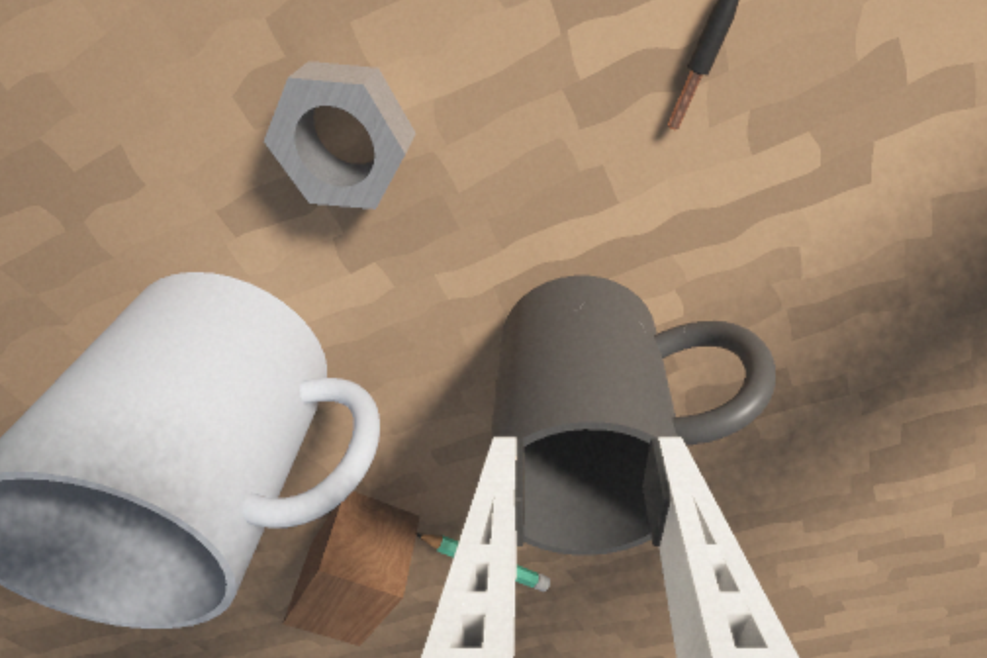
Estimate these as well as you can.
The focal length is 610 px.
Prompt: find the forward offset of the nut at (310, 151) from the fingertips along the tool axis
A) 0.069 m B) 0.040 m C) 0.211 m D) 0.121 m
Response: D

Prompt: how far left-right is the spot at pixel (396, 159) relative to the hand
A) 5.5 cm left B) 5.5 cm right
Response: A

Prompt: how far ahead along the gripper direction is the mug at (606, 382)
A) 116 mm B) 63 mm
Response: B

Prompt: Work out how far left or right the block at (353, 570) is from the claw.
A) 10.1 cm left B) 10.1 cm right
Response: A

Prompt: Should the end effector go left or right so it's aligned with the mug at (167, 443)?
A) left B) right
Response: A

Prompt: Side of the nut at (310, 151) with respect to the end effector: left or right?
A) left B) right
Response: A

